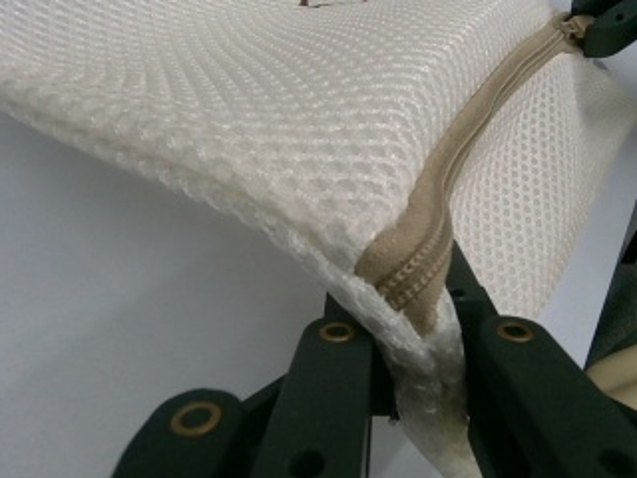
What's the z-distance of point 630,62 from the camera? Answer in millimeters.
295 mm

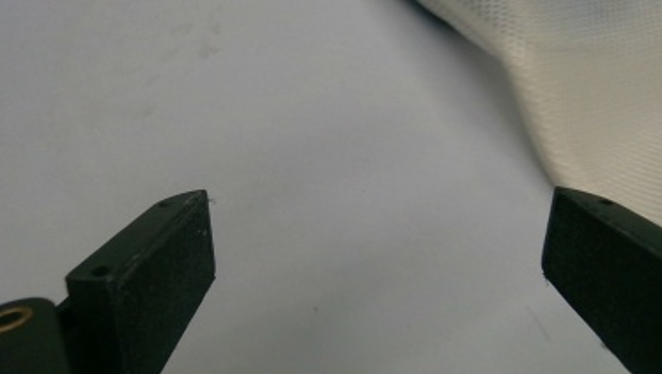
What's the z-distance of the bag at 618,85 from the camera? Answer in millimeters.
195 mm

